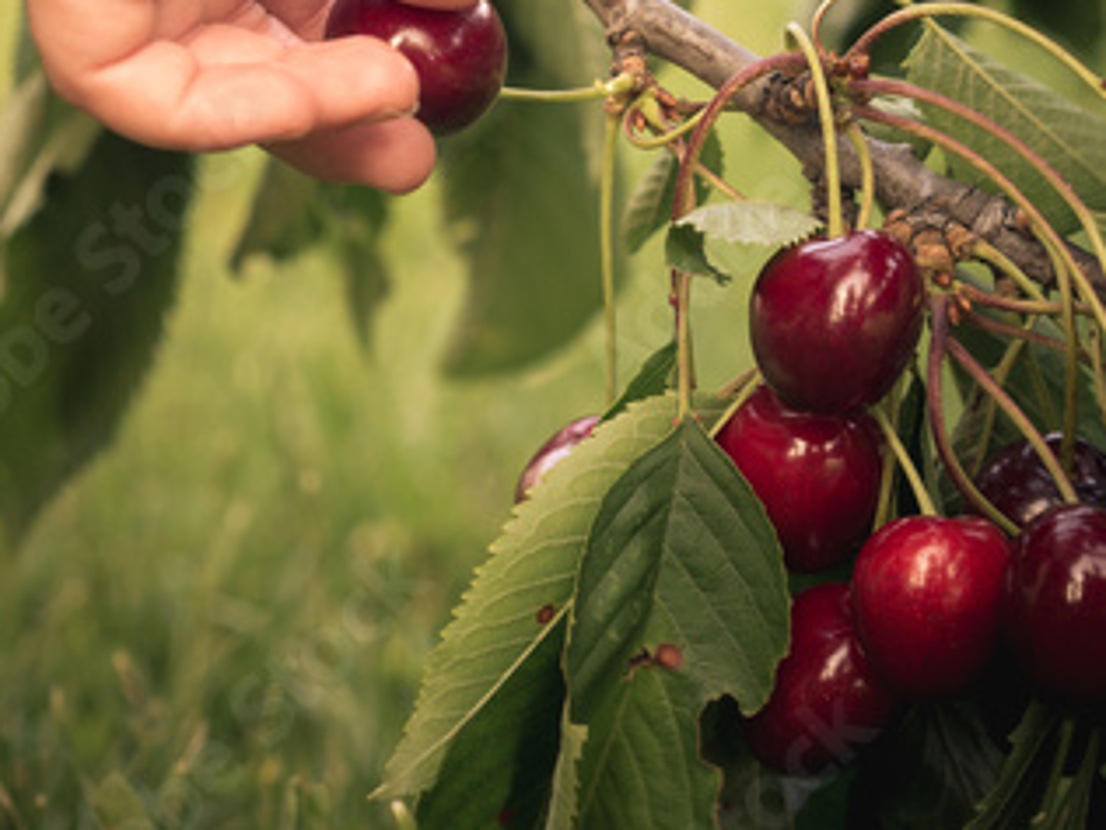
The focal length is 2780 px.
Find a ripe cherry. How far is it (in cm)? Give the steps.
Position in the image: (838, 320)
Edges: (785, 400), (890, 239)
Apparent span = √((890 - 785)² + (400 - 239)²) = 192 px
True span ≈ 2.1 cm
Depth = focal length × true span / apparent span = 2780 × 2.1 / 192 = 30.4 cm
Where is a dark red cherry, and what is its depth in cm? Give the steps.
Position in the image: (820, 691)
Edges: (806, 772), (841, 583)
Apparent span = √((841 - 806)² + (772 - 583)²) = 192 px
True span ≈ 2.1 cm
Depth = focal length × true span / apparent span = 2780 × 2.1 / 192 = 30.4 cm
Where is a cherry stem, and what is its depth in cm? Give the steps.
Position in the image: (607, 253)
Edges: (610, 103), (610, 404)
Apparent span = 404 - 103 = 301 px
True span ≈ 3.5 cm
Depth = focal length × true span / apparent span = 2780 × 3.5 / 301 = 32.3 cm
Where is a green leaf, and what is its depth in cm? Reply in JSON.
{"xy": [645, 698], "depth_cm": 29.9}
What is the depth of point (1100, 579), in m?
0.288
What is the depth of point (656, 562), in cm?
30.2
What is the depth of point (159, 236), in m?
0.430
